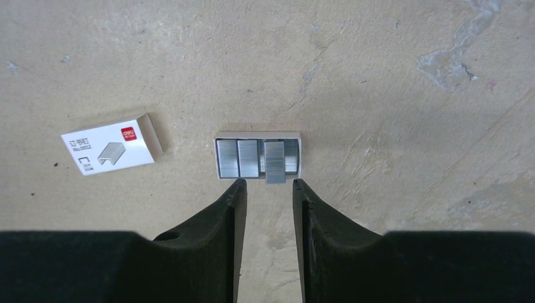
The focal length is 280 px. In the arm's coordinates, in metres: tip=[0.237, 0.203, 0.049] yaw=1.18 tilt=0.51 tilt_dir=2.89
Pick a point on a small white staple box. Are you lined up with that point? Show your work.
Small white staple box: at (119, 145)
Where the gripper would land: (273, 162)
Gap right in the image ≈ -0.097 m
Gap up in the image ≈ 0.011 m
Image right, in the arm's axes = (cos(yaw), sin(yaw)) = (cos(1.18), sin(1.18)) = (0.381, 0.925)
Image up, in the arm's axes = (-sin(yaw), cos(yaw)) = (-0.925, 0.381)
Move = gap right × image right + gap up × image up = -0.097 × (0.381, 0.925) + 0.011 × (-0.925, 0.381) = (-0.047, -0.086) m
New position = tip + move = (0.237, 0.203) + (-0.047, -0.086) = (0.190, 0.117) m
Distance to move = √((-0.047)² + (-0.086)²) = 0.098 m
Lined up (within 0.02 m)? 0.098 ≥ 0.02, so no
